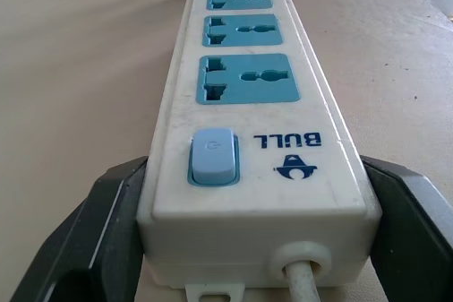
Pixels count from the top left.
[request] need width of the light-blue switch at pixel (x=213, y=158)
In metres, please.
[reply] 0.011 m.
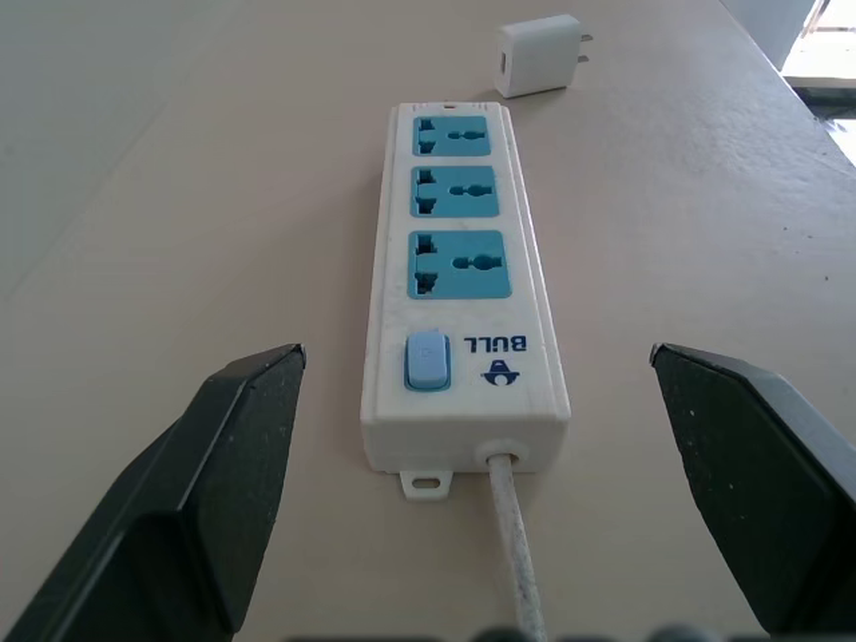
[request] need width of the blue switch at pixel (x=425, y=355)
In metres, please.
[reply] 0.012 m.
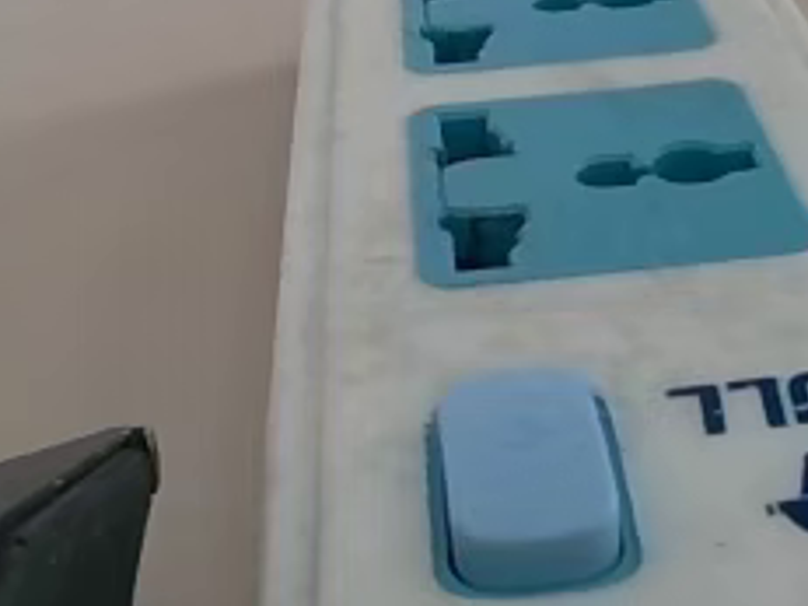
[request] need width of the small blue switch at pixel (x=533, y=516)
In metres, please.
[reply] 0.011 m.
